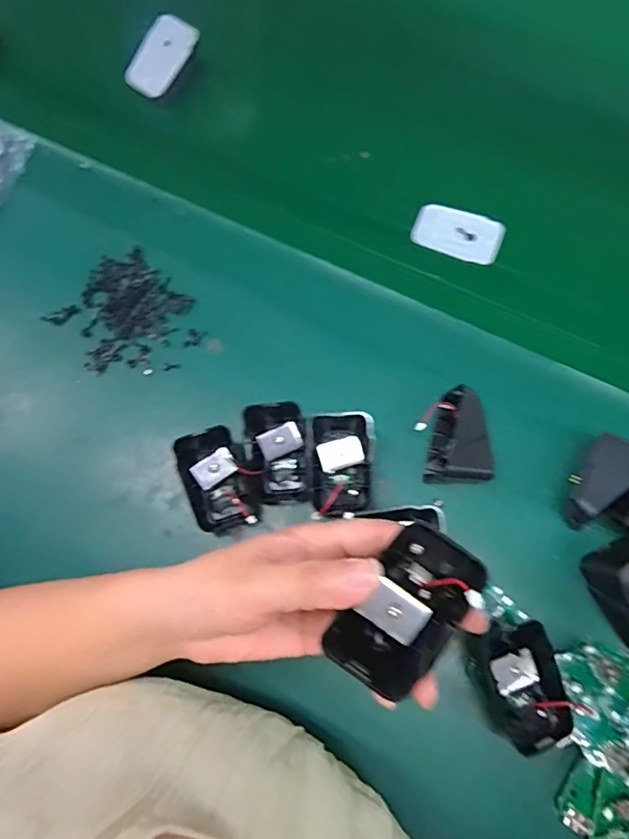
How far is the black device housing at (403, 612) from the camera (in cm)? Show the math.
Opposite edges: (455, 542), (357, 679)
Physical span ≈ 7.2 cm
Span in the image = √((455 - 357)² + (679 - 542)²) = 168 px
Focal length ≈ 530 px
Distance = focal length × physical span / span in the image = 530 × 7.2 / 168 = 22.7 cm
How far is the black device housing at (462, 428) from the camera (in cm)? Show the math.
Opposite edges: (459, 384), (459, 483)
Physical span ≈ 7.0 cm
Span in the image = 483 - 384 = 99 px
Distance = focal length × physical span / span in the image = 530 × 7.0 / 99 = 37.5 cm
